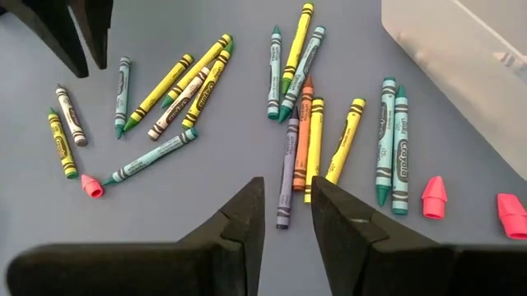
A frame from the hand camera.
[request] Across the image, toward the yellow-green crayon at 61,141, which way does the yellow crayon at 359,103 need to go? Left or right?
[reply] Left.
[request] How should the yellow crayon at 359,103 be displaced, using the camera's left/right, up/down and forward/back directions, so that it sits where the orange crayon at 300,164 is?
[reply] 4.3 cm left, 4.3 cm down and 0.5 cm back.
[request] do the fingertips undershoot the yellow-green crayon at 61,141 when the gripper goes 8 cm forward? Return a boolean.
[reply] True
